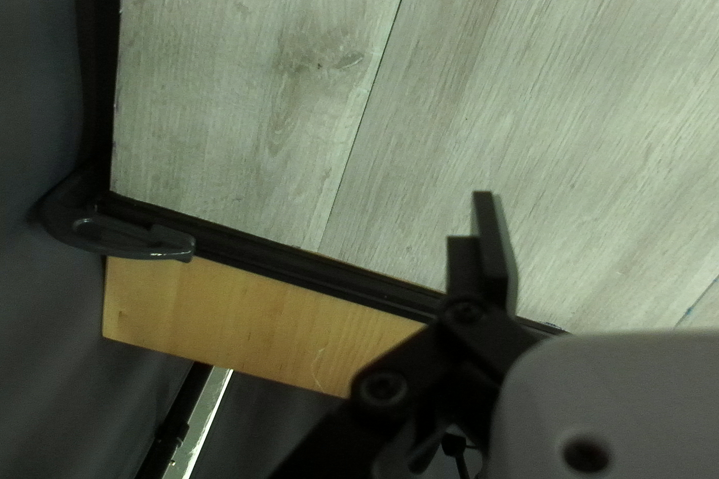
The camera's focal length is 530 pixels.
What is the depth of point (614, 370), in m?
0.076
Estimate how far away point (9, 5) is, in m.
0.288
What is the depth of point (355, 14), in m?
0.320
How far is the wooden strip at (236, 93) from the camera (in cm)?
34.5
